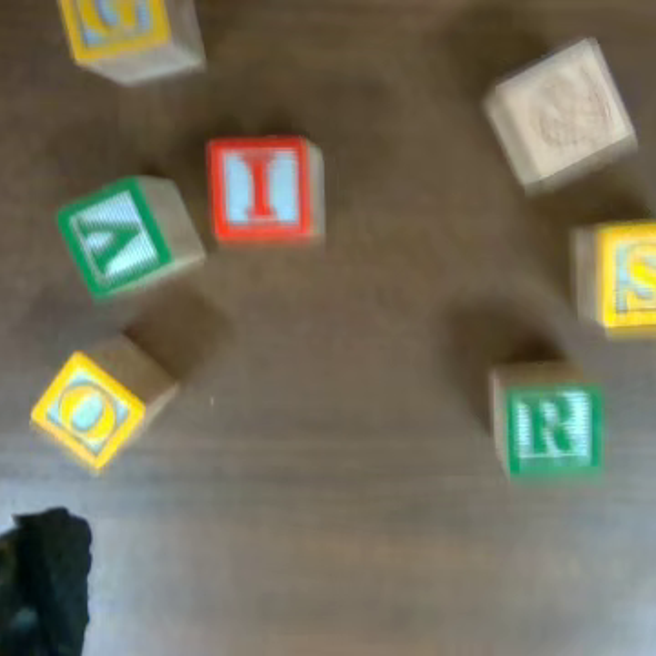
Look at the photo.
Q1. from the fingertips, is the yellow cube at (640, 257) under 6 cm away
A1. nope

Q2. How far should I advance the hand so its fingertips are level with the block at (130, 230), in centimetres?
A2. ~11 cm

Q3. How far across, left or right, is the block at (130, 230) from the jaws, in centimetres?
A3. left 8 cm

